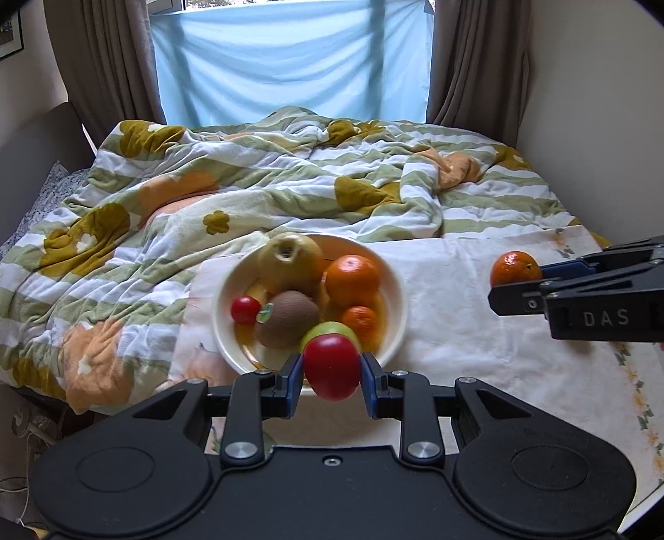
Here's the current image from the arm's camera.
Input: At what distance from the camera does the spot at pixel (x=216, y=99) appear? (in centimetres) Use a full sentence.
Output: The estimated depth of the spot at pixel (x=216, y=99) from the camera is 119.8 cm.
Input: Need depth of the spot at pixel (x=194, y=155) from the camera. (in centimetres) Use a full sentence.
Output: Relative to the camera, the spot at pixel (x=194, y=155) sits at a depth of 75.4 cm.
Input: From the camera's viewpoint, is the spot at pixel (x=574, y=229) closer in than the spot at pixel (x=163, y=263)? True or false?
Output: True
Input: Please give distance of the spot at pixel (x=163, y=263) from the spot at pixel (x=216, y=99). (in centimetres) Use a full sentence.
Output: From the spot at pixel (x=163, y=263) to the spot at pixel (x=216, y=99) it is 103.6 cm.
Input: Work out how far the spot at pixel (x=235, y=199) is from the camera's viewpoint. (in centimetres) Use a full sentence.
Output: The distance between the lens and the spot at pixel (x=235, y=199) is 70.5 cm.
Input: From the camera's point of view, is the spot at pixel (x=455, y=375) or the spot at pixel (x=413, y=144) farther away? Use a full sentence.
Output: Of the pair the spot at pixel (x=413, y=144) and the spot at pixel (x=455, y=375), the one farther out is the spot at pixel (x=413, y=144).
